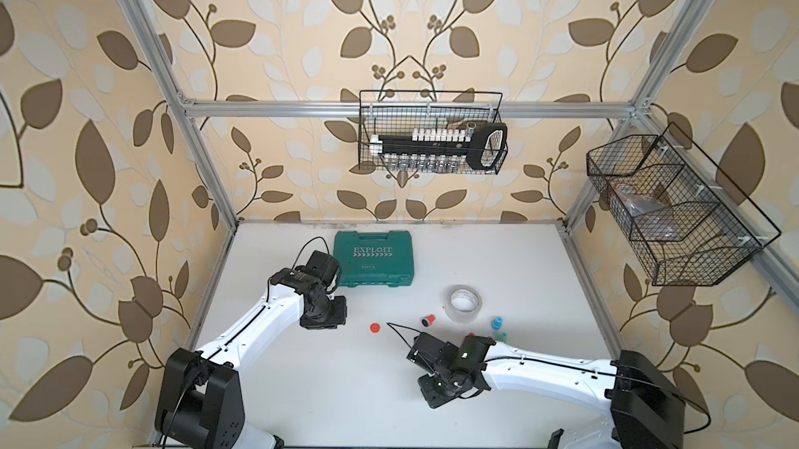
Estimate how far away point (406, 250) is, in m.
1.113
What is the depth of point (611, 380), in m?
0.454
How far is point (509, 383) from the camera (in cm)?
54.4
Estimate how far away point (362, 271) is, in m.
1.043
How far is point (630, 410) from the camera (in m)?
0.418
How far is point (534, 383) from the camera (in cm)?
51.5
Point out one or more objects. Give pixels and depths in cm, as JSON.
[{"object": "clear tape roll", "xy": [464, 304], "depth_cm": 101.6}]
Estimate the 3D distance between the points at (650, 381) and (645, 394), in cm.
4.0
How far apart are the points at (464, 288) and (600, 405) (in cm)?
56.8
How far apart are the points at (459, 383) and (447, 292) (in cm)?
46.9
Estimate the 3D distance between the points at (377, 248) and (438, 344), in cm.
48.6
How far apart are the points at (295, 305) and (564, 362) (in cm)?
41.4
